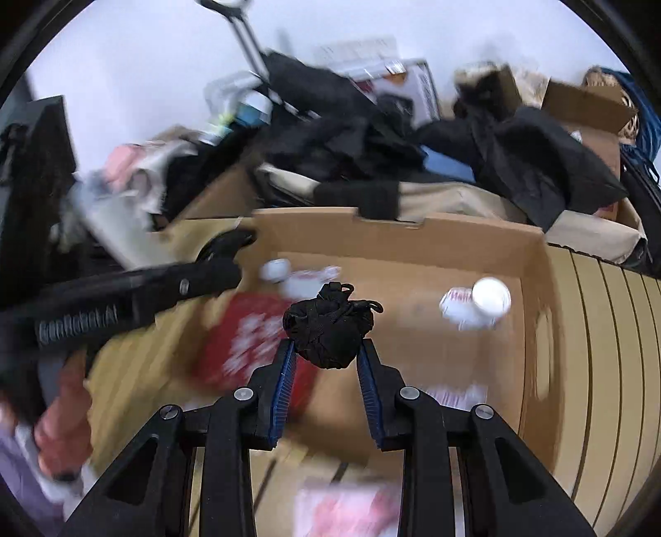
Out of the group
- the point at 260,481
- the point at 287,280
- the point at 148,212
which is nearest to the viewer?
the point at 260,481

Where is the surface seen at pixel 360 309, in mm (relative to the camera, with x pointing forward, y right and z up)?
(130, 18, -15)

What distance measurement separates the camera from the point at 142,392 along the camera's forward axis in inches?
10.13

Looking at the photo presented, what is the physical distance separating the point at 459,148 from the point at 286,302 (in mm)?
476

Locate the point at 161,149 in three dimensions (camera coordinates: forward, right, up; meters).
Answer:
(0.493, -0.426, 0.342)

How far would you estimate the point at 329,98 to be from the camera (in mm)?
470

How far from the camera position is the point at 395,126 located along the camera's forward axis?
0.54m

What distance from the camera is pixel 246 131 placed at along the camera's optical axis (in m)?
0.55

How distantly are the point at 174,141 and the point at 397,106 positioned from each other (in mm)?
610

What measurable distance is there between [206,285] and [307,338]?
6.0 centimetres

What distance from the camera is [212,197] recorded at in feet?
1.75

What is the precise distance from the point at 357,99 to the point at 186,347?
589 mm

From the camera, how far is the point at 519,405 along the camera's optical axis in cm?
15.0

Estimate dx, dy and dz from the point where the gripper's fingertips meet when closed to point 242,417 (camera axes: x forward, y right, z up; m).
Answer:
(-0.061, -0.027, -0.006)

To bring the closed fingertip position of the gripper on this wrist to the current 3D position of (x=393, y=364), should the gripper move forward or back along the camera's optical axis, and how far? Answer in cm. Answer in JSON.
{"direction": "forward", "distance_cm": 8.2}

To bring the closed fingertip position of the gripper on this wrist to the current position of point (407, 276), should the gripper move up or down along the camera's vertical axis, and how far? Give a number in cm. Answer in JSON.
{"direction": "up", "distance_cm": 4.2}

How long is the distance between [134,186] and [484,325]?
75.1 centimetres

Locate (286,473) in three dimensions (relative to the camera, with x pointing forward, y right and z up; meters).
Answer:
(0.175, -0.035, -0.168)

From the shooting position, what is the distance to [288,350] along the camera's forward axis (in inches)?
4.33

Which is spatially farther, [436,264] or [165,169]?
[165,169]

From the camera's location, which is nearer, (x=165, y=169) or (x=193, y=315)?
(x=193, y=315)

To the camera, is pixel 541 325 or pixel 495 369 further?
pixel 495 369

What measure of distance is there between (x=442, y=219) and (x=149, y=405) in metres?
0.40

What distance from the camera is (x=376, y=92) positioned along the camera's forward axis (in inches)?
20.74

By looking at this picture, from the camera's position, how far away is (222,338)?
0.767ft

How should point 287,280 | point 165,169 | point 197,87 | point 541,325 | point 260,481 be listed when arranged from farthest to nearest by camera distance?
1. point 197,87
2. point 165,169
3. point 287,280
4. point 260,481
5. point 541,325

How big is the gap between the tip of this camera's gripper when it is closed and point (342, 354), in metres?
0.01
